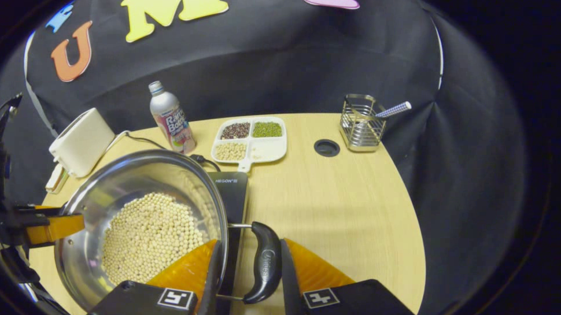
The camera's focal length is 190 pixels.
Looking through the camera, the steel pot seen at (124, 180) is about 0.199 m away.
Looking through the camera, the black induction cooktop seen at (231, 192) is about 0.252 m away.
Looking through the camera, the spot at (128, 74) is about 0.422 m away.
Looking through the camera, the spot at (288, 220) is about 0.259 m away.
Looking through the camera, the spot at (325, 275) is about 0.086 m away.
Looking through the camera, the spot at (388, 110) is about 0.274 m away.
